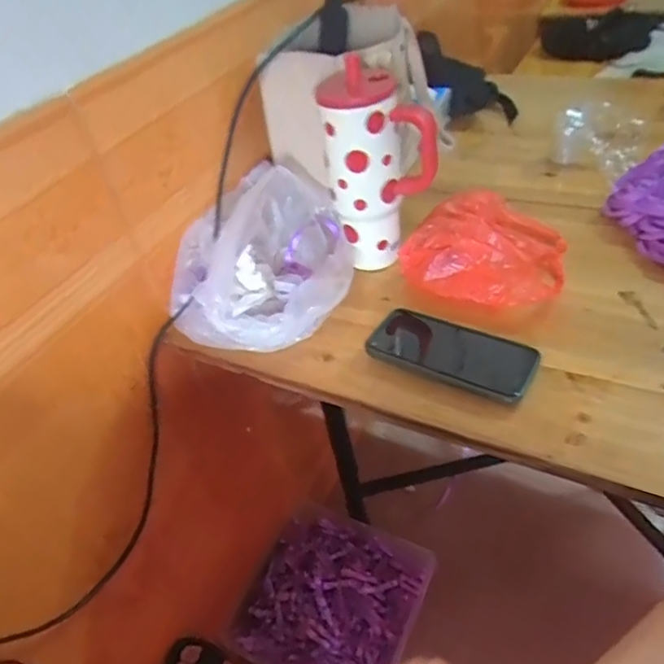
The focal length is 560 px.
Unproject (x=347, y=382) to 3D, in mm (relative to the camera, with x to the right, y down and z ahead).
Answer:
(15, 51, 561)

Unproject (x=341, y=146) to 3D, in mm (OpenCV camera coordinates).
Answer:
(10, -198, 591)

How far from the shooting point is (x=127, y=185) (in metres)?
0.602

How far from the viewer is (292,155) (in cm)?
73.3

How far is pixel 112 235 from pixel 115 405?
0.192 metres

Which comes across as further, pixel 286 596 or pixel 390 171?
pixel 286 596

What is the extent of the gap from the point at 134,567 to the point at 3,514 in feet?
0.957

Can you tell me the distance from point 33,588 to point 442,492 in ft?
2.840

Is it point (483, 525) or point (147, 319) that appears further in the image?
point (483, 525)

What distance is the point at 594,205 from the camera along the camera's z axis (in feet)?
2.406

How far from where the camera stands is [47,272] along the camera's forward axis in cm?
55.2

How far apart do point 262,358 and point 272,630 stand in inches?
25.29

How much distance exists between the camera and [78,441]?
0.603 meters

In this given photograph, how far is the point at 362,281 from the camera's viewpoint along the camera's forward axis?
69.0cm

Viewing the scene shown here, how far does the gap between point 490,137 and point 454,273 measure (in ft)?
1.254

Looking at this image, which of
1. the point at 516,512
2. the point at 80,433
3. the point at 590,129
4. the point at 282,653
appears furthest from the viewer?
the point at 516,512

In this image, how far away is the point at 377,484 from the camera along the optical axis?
111.3 centimetres

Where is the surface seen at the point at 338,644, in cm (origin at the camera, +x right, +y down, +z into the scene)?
(1.2, 52.5, 93.2)

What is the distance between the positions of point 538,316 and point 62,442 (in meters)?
0.517

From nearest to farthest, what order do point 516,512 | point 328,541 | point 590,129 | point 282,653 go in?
1. point 590,129
2. point 282,653
3. point 328,541
4. point 516,512

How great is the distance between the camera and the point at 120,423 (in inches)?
25.39

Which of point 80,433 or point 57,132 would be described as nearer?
point 57,132

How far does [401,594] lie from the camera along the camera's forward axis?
1016mm
